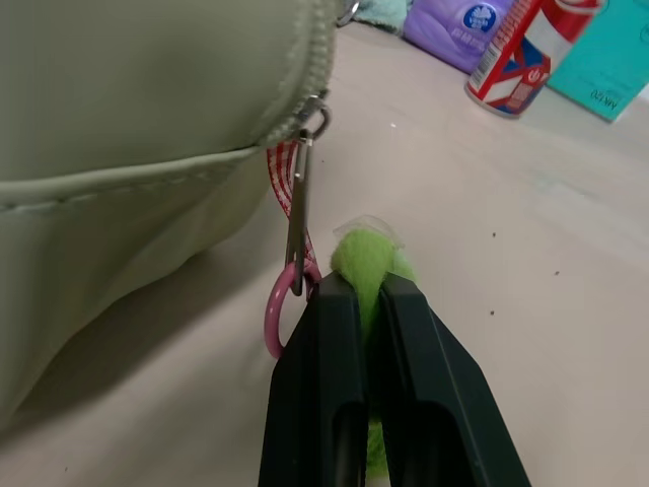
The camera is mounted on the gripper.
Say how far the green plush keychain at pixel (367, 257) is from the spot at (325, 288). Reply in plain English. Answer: The estimated distance from the spot at (325, 288) to the green plush keychain at pixel (367, 257) is 12 millimeters.
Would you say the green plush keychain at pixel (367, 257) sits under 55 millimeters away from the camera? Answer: Nope.
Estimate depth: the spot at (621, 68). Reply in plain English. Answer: The distance from the camera to the spot at (621, 68) is 387 millimeters.
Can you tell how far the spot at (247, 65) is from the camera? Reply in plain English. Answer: The depth at the spot at (247, 65) is 68 millimeters.
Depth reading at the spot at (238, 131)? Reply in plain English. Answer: The photo places the spot at (238, 131) at a depth of 72 millimeters.
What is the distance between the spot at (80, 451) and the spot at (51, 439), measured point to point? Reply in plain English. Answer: The spot at (80, 451) and the spot at (51, 439) are 8 millimeters apart.
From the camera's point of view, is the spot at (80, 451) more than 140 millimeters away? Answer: Nope.
